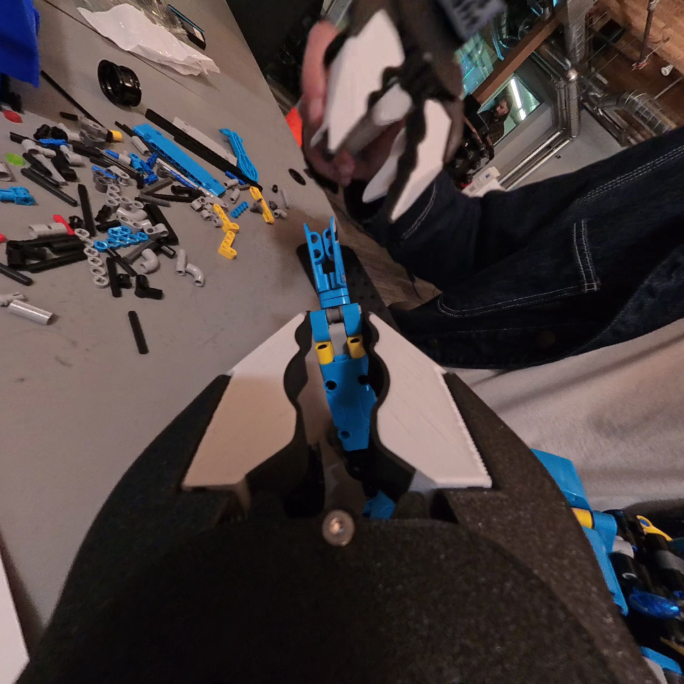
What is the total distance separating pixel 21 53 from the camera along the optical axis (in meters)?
0.185

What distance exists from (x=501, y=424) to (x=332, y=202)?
7.697ft

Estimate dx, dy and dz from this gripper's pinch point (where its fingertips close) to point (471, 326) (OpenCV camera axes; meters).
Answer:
(0.163, -0.005, 0.207)

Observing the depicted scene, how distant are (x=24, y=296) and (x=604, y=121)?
6747mm

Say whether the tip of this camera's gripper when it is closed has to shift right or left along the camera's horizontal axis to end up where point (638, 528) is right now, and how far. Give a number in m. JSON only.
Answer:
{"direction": "right", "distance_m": 0.146}

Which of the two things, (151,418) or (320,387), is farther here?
(320,387)

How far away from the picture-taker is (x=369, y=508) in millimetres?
166

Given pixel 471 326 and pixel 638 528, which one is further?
pixel 471 326

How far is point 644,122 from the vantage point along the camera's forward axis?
3.702 m

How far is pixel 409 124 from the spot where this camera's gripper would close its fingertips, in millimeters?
136

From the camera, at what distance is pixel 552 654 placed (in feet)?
0.127

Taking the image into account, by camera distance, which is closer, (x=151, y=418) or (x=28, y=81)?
(x=151, y=418)

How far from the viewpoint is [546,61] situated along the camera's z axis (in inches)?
165.41

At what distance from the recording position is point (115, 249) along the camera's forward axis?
0.208 m

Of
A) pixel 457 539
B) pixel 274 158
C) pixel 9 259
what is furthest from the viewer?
pixel 274 158

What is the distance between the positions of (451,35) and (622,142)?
20.824ft

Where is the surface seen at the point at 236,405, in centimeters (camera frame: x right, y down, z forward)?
(-3.0, 1.8, 8.1)

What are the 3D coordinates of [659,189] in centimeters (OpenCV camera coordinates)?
(30.0, -14.4, 27.1)

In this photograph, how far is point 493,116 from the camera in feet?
12.389

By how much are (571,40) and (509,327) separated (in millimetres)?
5755

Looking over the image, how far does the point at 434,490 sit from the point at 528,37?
19.728 feet

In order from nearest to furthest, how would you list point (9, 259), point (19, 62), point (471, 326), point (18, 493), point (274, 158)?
point (18, 493), point (9, 259), point (19, 62), point (471, 326), point (274, 158)

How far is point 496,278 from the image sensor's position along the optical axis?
13.70 inches

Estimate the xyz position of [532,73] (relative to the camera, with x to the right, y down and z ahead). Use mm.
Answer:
(3085, -4336, 4641)

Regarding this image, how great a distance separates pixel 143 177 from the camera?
0.837ft

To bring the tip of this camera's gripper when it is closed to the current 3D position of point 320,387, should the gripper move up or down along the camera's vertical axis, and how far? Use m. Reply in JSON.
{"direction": "down", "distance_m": 0.058}

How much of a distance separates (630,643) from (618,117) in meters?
6.402
